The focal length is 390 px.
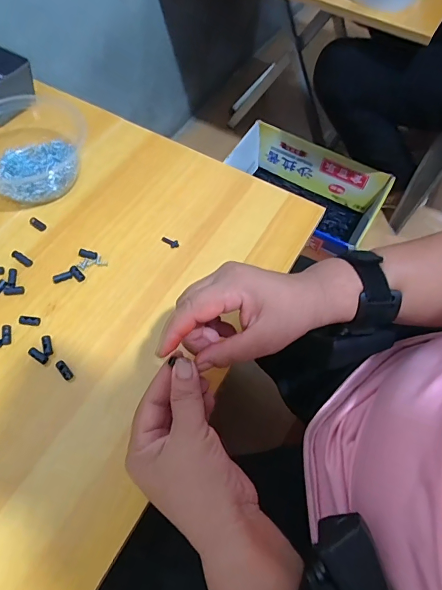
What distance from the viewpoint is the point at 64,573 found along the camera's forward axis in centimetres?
29.0

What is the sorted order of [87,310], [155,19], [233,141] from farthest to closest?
[233,141] → [155,19] → [87,310]

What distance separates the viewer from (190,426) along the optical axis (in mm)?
261

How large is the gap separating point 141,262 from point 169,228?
5.4cm

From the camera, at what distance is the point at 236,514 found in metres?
0.243

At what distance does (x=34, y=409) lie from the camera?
348 millimetres

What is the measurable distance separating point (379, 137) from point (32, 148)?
726mm

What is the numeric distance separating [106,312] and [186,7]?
130.9 centimetres

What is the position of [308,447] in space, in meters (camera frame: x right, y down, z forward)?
(0.081, 0.140, 0.360)

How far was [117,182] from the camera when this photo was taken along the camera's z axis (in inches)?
18.68

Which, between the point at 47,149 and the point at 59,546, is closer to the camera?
the point at 59,546

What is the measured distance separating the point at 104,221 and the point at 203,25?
48.31 inches

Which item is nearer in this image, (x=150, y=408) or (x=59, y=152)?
(x=150, y=408)

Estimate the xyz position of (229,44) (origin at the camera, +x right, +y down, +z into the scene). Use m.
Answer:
(0.030, -0.890, 1.395)

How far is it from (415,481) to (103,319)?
0.293m

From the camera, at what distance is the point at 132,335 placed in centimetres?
37.9

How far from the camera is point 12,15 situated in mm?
659

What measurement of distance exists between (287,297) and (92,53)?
805mm

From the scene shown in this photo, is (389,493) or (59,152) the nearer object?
(389,493)

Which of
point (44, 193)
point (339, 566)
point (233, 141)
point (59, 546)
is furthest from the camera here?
point (233, 141)

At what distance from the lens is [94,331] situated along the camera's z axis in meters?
0.380

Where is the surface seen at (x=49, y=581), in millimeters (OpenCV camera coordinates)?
(-126, 210, 287)

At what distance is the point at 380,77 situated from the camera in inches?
29.68
